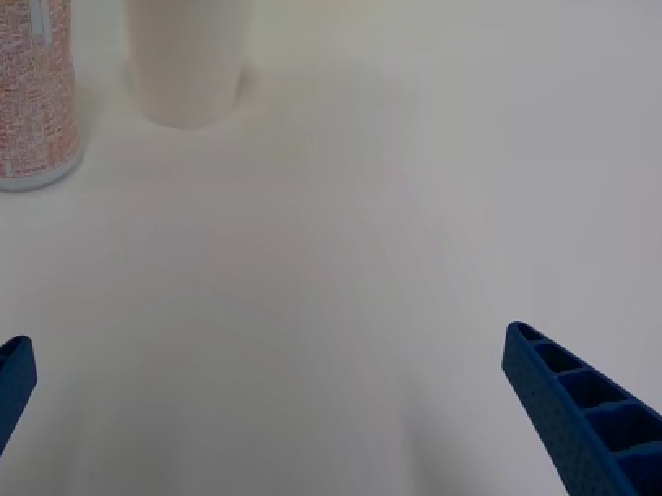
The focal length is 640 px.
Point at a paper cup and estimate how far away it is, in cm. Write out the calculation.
Location: (190, 12)
Opposite edges: (127, 35), (250, 13)
Apparent span = sqrt((250 - 127)^2 + (35 - 13)^2) = 125 px
Physical span: about 5.8 cm
Distance from the camera = focal length * physical span / apparent span = 640 * 5.8 / 125 = 29.7 cm
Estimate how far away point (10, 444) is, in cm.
18.6
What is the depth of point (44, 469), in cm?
18.1
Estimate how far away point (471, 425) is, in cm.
20.8
